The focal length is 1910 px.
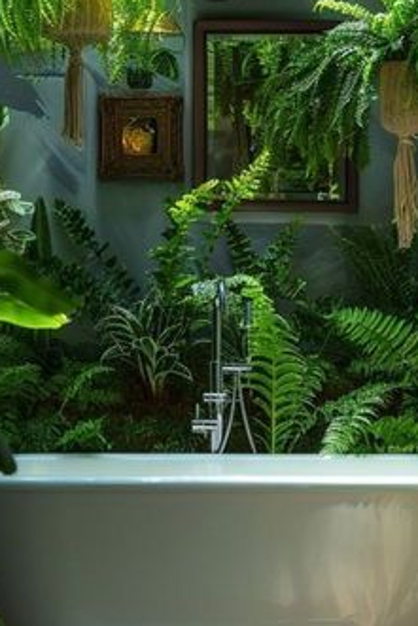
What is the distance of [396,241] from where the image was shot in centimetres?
649

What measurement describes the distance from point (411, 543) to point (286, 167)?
70.9 inches

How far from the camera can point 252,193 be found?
20.7 ft

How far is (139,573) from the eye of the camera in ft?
17.2

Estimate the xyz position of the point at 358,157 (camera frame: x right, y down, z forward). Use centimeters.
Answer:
(47, -49, 601)

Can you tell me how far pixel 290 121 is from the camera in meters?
6.01

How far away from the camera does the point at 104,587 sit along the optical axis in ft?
17.2

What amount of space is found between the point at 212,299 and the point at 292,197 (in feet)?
2.23

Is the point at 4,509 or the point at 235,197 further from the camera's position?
the point at 235,197

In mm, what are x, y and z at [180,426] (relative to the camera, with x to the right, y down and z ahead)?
(-91, 364, 6144)

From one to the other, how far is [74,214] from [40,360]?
538 mm

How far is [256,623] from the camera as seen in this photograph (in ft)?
17.2

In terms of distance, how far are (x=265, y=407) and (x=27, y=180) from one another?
1.24m

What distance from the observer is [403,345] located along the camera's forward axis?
6.13m

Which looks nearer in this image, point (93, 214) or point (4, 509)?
point (4, 509)

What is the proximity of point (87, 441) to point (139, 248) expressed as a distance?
96cm

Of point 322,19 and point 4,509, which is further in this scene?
point 322,19

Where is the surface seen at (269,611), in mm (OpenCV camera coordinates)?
(166, 819, 5245)

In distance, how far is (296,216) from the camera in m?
6.57

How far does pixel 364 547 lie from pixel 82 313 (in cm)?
161

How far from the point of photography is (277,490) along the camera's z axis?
5161 mm
